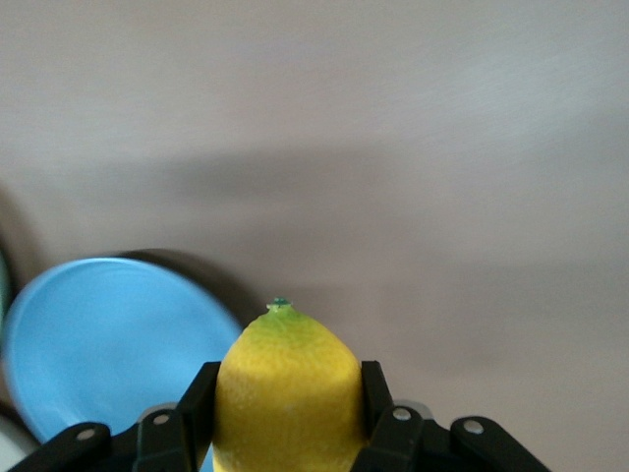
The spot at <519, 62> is 0.0 cm above the table.
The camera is 24.5 cm above the table.
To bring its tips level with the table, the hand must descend 10.5 cm.
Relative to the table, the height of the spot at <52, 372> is 1.7 cm.
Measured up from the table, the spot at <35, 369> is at 2.1 cm.
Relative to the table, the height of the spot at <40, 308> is 1.8 cm.
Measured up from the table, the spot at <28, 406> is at 2.8 cm.
